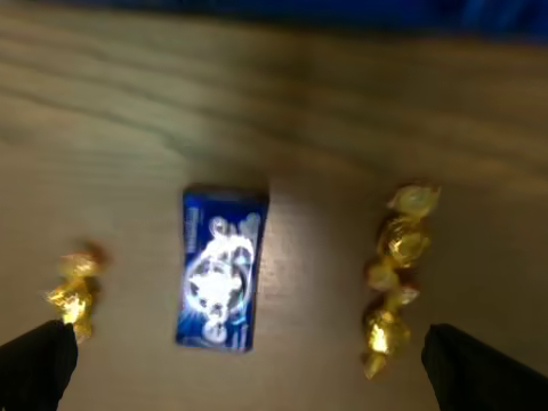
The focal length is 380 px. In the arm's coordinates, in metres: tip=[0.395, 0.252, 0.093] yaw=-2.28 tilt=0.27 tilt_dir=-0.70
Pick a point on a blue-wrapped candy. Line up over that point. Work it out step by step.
Blue-wrapped candy: at (222, 283)
Going straight down, the gripper lands at: (257, 240)
Gap right in the image ≈ -0.016 m
Gap up in the image ≈ -0.021 m
Image right, in the arm's axes = (cos(yaw), sin(yaw)) = (cos(-2.28), sin(-2.28)) = (-0.651, -0.759)
Image up, in the arm's axes = (-sin(yaw), cos(yaw)) = (0.759, -0.651)
Move = gap right · image right + gap up · image up = -0.016 · (-0.651, -0.759) + (-0.021) · (0.759, -0.651) = (-0.006, 0.026) m
Goal = tip + move = (0.395, 0.252) + (-0.006, 0.026) = (0.389, 0.278) m
Length of the move = √((-0.006)² + 0.026²) = 0.027 m
Already lined up (within 0.02 m)? 0.027 ≥ 0.02, so no
